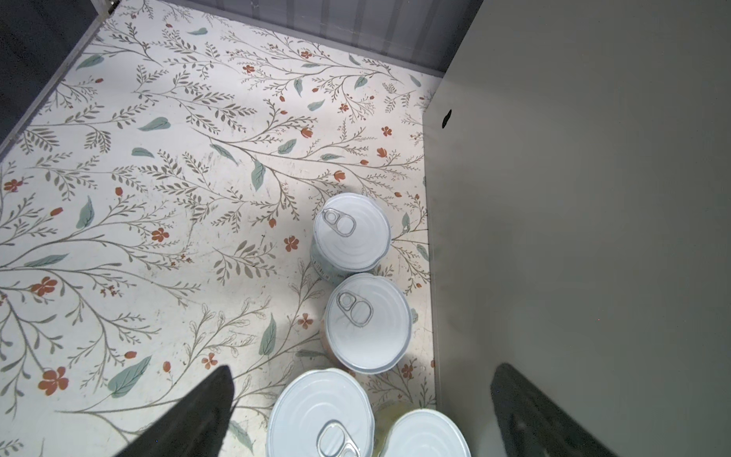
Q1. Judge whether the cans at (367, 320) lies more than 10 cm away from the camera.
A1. yes

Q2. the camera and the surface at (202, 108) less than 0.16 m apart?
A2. no

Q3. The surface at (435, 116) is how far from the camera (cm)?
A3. approximately 36.9 cm

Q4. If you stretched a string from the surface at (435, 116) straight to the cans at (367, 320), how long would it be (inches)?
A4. approximately 11.1 in

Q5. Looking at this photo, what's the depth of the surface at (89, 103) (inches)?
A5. approximately 11.8 in

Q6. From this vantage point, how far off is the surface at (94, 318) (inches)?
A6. approximately 8.9 in

